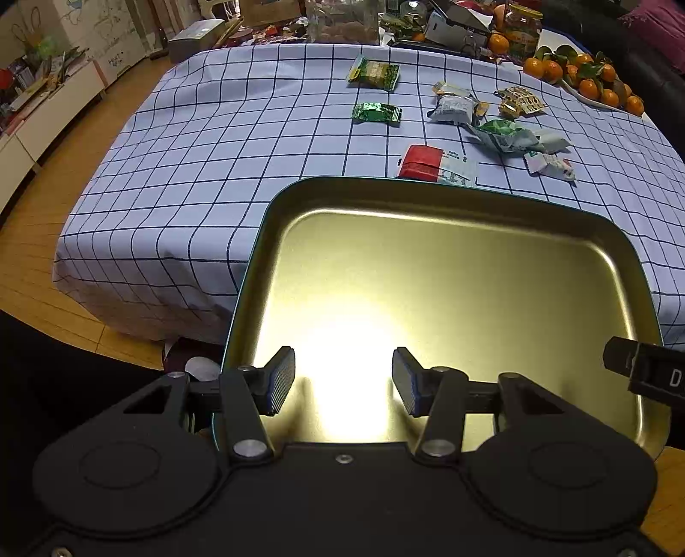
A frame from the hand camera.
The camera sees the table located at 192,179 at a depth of 0.315 m.
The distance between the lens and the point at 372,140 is 0.319 m.
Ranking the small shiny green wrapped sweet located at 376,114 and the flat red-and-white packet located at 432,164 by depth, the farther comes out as the small shiny green wrapped sweet.
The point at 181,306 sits 0.314 m from the camera.
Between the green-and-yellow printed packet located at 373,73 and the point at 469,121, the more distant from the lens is the green-and-yellow printed packet located at 373,73.
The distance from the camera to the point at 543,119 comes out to 0.336 m.
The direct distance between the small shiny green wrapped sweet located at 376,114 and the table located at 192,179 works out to 0.220 m.
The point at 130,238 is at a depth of 0.270 m.
